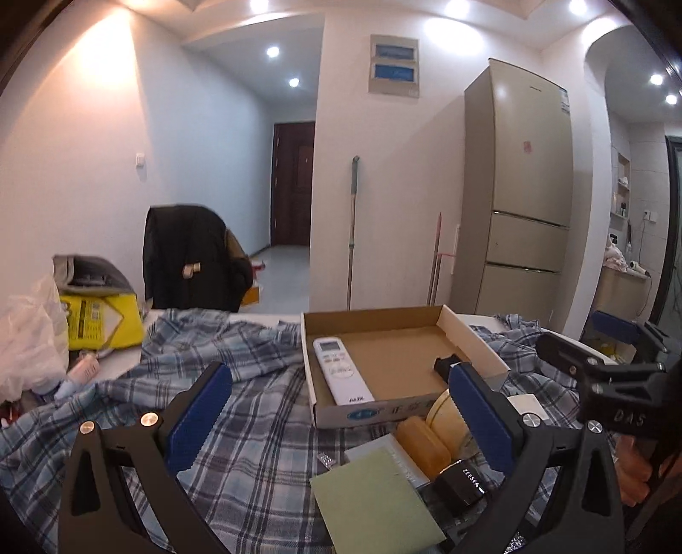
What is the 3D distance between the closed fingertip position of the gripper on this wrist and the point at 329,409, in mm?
121

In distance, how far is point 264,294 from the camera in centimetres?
251.6

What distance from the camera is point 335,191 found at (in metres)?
1.542

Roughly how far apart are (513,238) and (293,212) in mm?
3656

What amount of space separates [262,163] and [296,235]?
1333mm

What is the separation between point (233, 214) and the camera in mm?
2950

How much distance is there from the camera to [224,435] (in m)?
0.211

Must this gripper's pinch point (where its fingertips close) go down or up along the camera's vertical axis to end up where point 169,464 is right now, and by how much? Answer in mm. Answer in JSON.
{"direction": "down", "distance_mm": 16}

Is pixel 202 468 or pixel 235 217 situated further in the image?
pixel 235 217

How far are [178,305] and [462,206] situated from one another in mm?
1785

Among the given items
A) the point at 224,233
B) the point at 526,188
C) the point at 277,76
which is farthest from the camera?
the point at 277,76

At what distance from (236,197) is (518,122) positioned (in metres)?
3.067

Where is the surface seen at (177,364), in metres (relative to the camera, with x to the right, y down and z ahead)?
(-0.209, 0.098, 0.279)

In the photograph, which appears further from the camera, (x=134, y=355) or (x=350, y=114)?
(x=350, y=114)

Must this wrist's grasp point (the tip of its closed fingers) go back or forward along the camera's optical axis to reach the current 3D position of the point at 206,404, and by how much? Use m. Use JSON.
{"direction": "back", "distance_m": 0.051}

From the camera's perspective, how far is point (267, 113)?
333.2 cm

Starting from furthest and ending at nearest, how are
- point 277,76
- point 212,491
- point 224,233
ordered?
point 277,76
point 224,233
point 212,491

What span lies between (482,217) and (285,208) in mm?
3557

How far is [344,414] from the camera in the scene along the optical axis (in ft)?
0.746

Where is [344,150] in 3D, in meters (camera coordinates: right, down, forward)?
(0.022, -0.842, 1.455)

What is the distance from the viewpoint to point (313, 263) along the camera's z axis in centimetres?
169.8

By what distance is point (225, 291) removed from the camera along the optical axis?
132.7 cm

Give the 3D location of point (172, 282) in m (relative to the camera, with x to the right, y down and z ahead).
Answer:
(-0.909, -0.030, 1.213)

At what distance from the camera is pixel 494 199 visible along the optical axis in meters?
1.006

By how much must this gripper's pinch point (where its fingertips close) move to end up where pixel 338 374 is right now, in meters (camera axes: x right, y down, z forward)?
(-0.003, 0.067, 0.164)

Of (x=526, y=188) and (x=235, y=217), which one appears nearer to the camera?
(x=526, y=188)

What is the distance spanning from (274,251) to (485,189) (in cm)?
350.0
